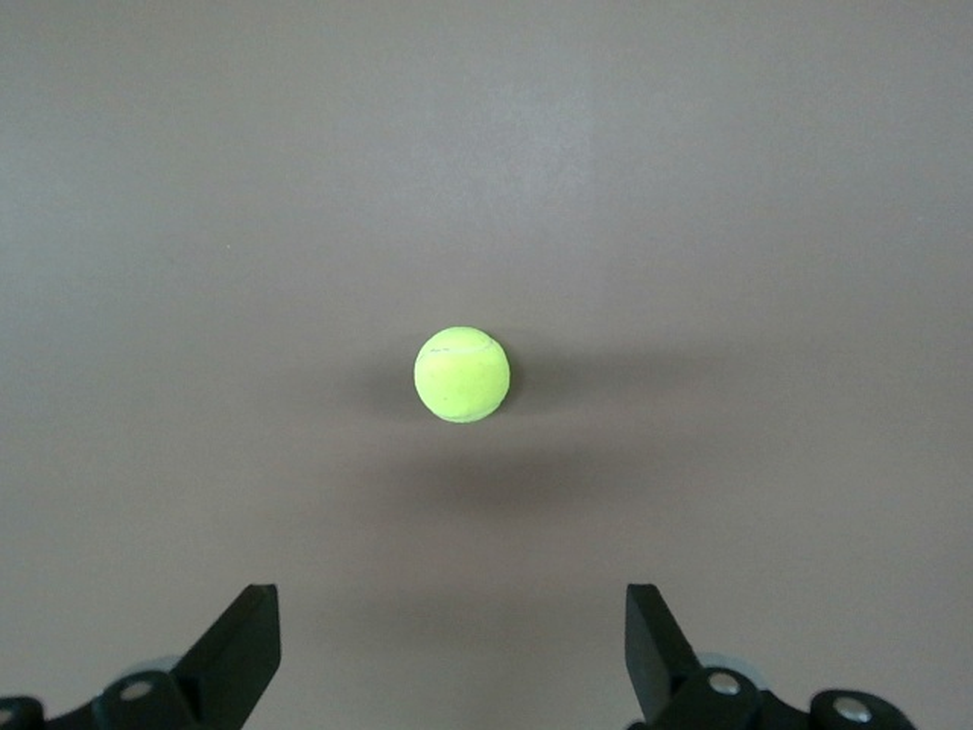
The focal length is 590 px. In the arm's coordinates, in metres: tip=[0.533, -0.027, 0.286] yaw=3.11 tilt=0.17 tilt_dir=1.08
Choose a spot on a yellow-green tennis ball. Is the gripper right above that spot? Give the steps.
Yellow-green tennis ball: pixel (461, 365)
Spot straight below the gripper: (502, 377)
Error right in the picture ≈ -0.026 m
Error up in the picture ≈ 0.010 m
Picture right, in the arm's axes = (cos(yaw), sin(yaw)) = (cos(3.11), sin(3.11)) = (-1.000, 0.032)
Picture up, in the arm's axes = (-sin(yaw), cos(yaw)) = (-0.032, -1.000)
Move = error right × picture right + error up × picture up = -0.026 × (-1.000, 0.032) + 0.010 × (-0.032, -1.000) = (0.026, -0.011) m
Goal = tip + move = (0.533, -0.027) + (0.026, -0.011) = (0.559, -0.038) m
Distance to move = √(0.026² + (-0.011)²) = 0.028 m
Lined up (within 0.02 m)? 0.028 ≥ 0.02, so no
